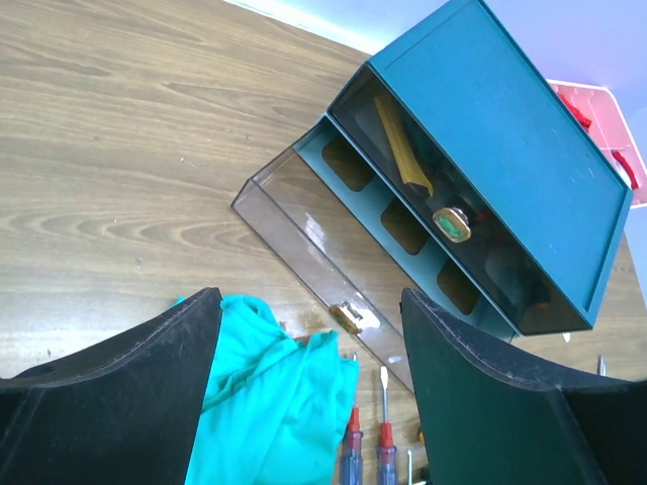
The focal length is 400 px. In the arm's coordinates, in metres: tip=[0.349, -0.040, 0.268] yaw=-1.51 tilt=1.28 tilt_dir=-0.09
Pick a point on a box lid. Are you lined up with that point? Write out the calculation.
Box lid: at (457, 71)
Going straight down, the gripper lands at: (193, 355)
Gap right in the picture ≈ 0.194 m
Gap up in the picture ≈ 0.269 m
Picture right, in the arm's axes = (cos(yaw), sin(yaw)) = (cos(-1.51), sin(-1.51)) = (0.061, -0.998)
Picture up, in the arm's axes = (-sin(yaw), cos(yaw)) = (0.998, 0.061)
Move = gap right * picture right + gap up * picture up = 0.194 * (0.061, -0.998) + 0.269 * (0.998, 0.061) = (0.280, -0.177) m
New position = tip + move = (0.349, -0.040) + (0.280, -0.177) = (0.629, -0.217) m
Distance to move = sqrt(0.280^2 + (-0.177)^2) = 0.331 m
Lined up (within 0.02 m)? 0.331 >= 0.02, so no
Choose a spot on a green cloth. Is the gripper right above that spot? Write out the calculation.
Green cloth: at (277, 406)
Going straight down, the gripper lands at: (193, 355)
Gap right in the picture ≈ 0.062 m
Gap up in the picture ≈ -0.042 m
Picture right, in the arm's axes = (cos(yaw), sin(yaw)) = (cos(-1.51), sin(-1.51)) = (0.061, -0.998)
Picture up, in the arm's axes = (-sin(yaw), cos(yaw)) = (0.998, 0.061)
Move = gap right * picture right + gap up * picture up = 0.062 * (0.061, -0.998) + (-0.042) * (0.998, 0.061) = (-0.038, -0.064) m
New position = tip + move = (0.349, -0.040) + (-0.038, -0.064) = (0.311, -0.104) m
Distance to move = sqrt((-0.038)^2 + (-0.064)^2) = 0.074 m
Lined up (within 0.02 m)? 0.074 >= 0.02, so no
